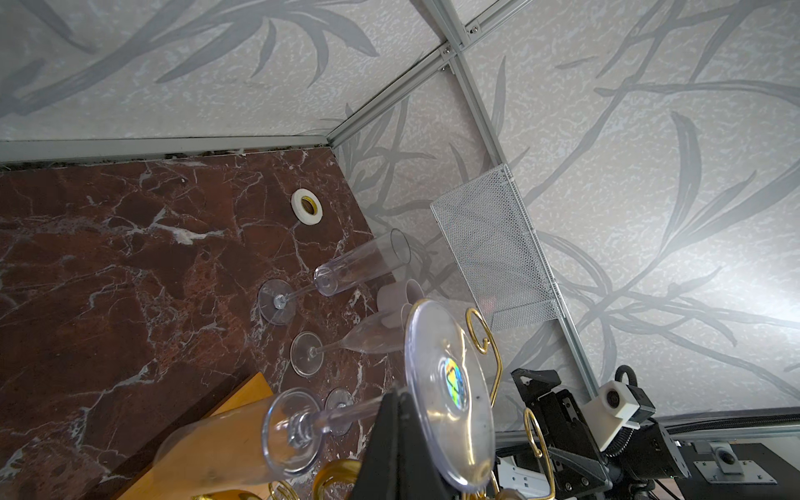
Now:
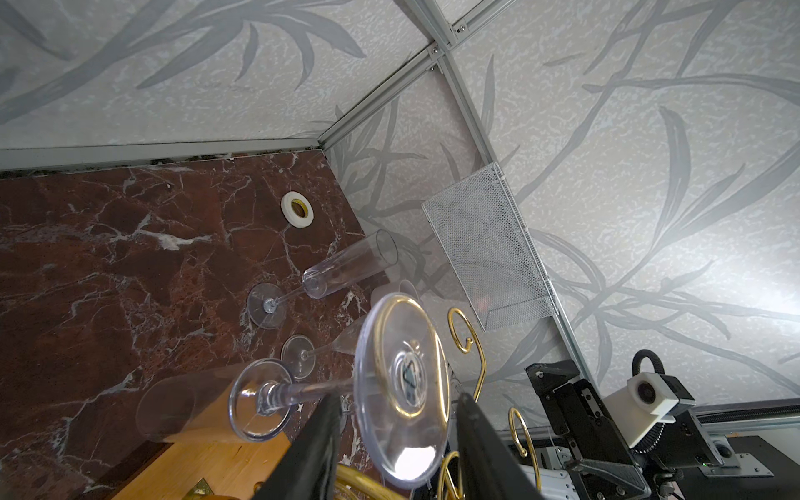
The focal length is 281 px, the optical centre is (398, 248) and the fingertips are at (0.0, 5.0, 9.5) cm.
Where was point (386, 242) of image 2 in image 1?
[397, 242]
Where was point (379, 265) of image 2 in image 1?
[387, 265]
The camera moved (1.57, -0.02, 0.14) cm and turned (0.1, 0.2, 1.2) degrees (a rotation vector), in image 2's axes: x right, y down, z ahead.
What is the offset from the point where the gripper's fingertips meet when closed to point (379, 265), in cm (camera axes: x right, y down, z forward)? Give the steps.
Match in image 1: (387, 265)
Lens distortion: small
Corrected for the turn = (387, 265) rotated by (-0.1, -0.2, -1.2) degrees = (386, 266)
Parallax in x = 386 - 379 = 7 px, too small to triangulate
Estimated depth ≈ 34.9 cm
Right of the camera = (x - centre x) × depth / focal length = (379 - 398) × 34.9 / 281 = -2.4 cm
Down from the camera = (y - centre y) × depth / focal length = (265 - 248) × 34.9 / 281 = 2.1 cm
From the fingertips = (right, down, depth) - fingertips = (-2.4, 2.1, 34.9) - (0.0, 5.0, 9.5) = (-2.4, -2.9, 25.4) cm
Would closing now pinch that exact spot? no
